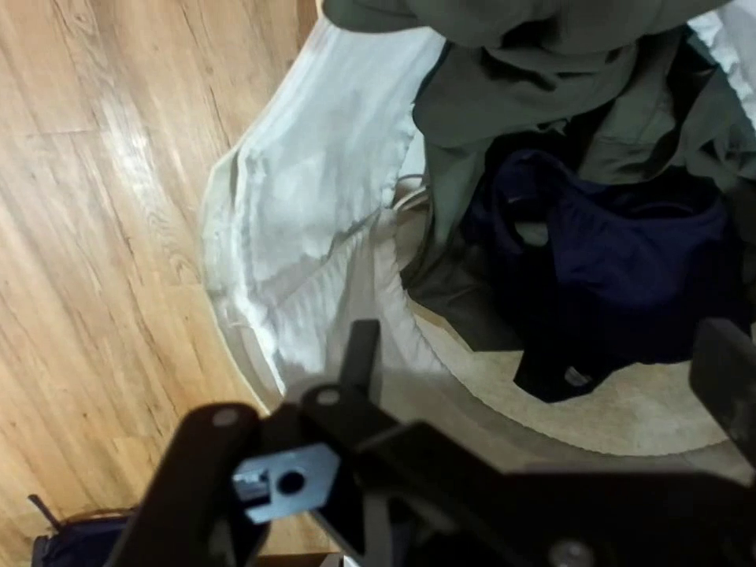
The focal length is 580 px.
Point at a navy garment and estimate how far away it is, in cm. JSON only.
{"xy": [625, 268], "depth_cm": 47.4}
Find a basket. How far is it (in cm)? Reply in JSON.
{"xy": [318, 134], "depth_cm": 27.2}
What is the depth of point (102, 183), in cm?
108.0
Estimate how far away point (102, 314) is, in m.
1.243
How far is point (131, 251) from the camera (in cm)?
115.9
